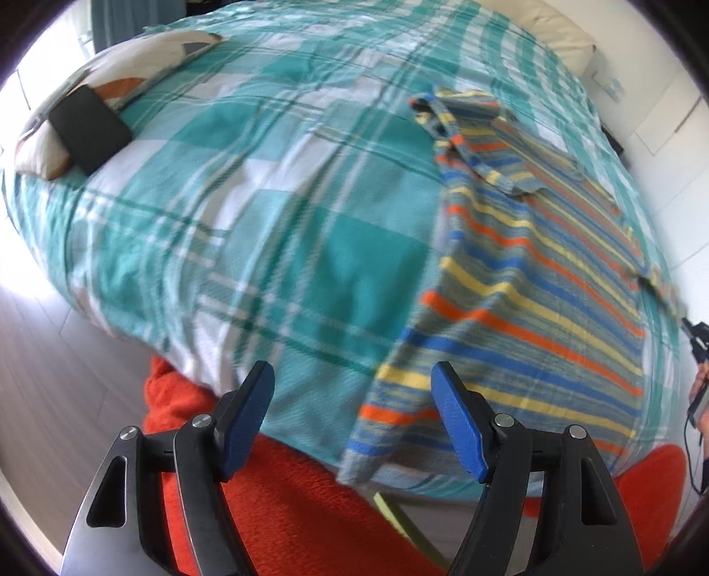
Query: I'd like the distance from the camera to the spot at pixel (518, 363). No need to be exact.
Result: 16 centimetres
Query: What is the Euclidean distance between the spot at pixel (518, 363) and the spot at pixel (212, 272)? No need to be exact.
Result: 21 centimetres
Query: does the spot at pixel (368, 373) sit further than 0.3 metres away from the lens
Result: No
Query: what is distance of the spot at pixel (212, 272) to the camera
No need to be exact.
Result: 15 centimetres
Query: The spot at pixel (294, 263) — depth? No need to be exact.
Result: 16 centimetres
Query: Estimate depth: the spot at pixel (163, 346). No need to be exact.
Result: 15 centimetres
